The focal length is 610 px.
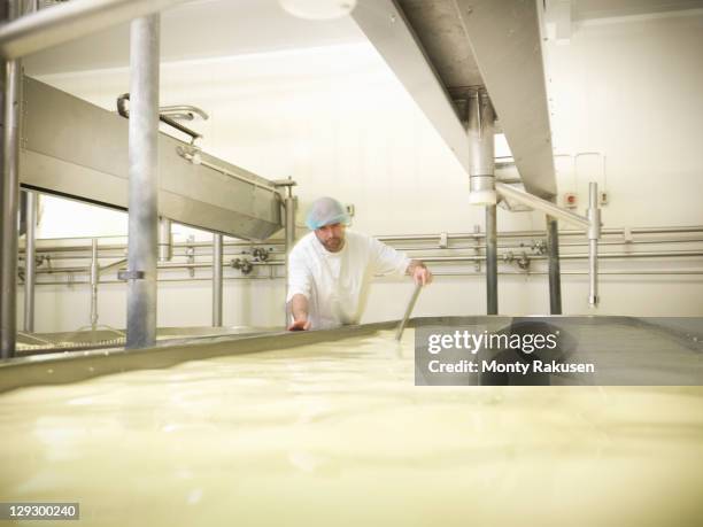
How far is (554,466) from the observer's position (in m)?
0.61

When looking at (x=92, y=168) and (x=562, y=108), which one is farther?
(x=562, y=108)

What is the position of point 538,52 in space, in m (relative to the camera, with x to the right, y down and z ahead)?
(0.40, -0.46, 1.33)

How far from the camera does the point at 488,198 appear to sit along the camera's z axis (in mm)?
2078

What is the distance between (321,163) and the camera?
4383 millimetres

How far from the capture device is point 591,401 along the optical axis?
0.94 meters

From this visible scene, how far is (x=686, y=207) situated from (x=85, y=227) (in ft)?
13.7

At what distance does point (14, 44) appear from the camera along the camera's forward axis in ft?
3.30

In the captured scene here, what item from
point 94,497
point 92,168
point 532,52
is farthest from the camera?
point 92,168

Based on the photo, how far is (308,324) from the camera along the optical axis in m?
2.28

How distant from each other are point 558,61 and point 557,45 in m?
0.10

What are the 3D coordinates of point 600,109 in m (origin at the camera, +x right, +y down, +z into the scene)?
(1.61, -1.00, 3.96)

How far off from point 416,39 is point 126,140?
1.40 m

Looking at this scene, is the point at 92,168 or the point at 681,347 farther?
the point at 92,168

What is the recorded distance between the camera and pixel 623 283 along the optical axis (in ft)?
12.7

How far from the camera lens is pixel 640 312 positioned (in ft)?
12.6

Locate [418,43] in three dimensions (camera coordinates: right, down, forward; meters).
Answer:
(0.16, -0.54, 1.49)

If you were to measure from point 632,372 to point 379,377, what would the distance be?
0.52m

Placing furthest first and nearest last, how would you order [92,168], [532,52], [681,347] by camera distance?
[92,168]
[681,347]
[532,52]

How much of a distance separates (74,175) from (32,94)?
0.33 metres

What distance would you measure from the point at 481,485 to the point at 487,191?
5.31 ft

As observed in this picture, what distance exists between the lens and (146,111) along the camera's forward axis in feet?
5.82

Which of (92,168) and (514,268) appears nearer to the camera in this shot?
(92,168)
